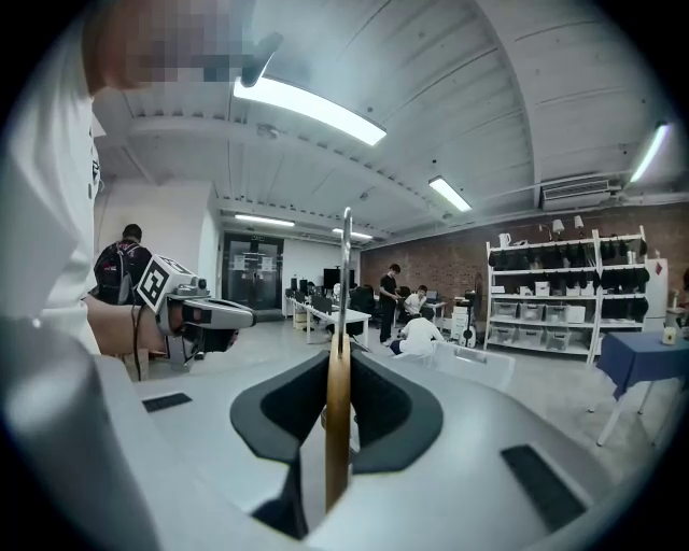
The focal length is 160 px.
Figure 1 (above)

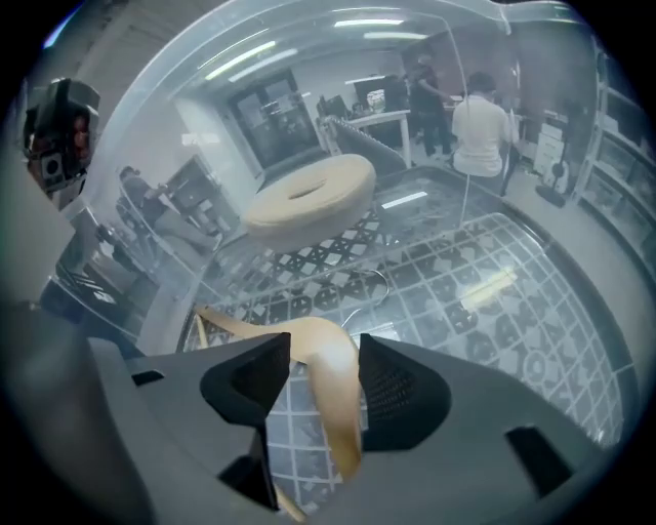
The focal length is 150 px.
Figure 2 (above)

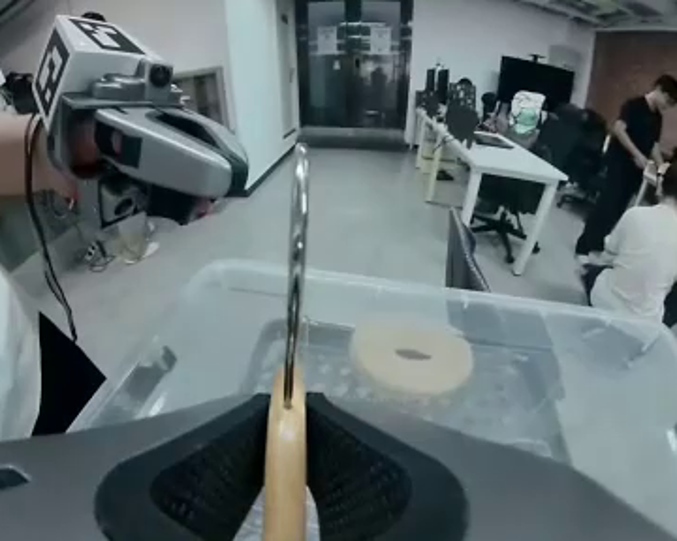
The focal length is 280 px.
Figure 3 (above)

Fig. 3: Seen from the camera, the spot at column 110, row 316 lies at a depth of 1.45 m.
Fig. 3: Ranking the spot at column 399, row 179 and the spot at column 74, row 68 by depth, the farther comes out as the spot at column 399, row 179.
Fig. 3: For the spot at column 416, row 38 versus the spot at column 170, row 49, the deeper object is the spot at column 416, row 38.
